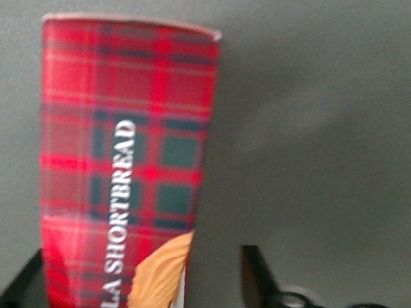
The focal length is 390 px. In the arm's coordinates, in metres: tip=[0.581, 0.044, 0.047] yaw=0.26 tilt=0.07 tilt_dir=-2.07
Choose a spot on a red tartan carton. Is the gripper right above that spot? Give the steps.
Red tartan carton: pixel (127, 175)
Spot straight below the gripper: (154, 213)
Gap right in the image ≈ 0.005 m (measured in the arm's xy plane; from this camera angle, the point appears left of the landing spot)
Gap up in the image ≈ 0.057 m
Image right, in the arm's axes = (cos(yaw), sin(yaw)) = (cos(0.26), sin(0.26)) = (0.966, 0.257)
Image up, in the arm's axes = (-sin(yaw), cos(yaw)) = (-0.257, 0.966)
Move = gap right × image right + gap up × image up = 0.005 × (0.966, 0.257) + 0.057 × (-0.257, 0.966) = (-0.010, 0.056) m
New position = tip + move = (0.581, 0.044) + (-0.010, 0.056) = (0.571, 0.100) m
Distance to move = √((-0.010)² + 0.056²) = 0.057 m
Lined up (within 0.02 m)? 0.057 ≥ 0.02, so no
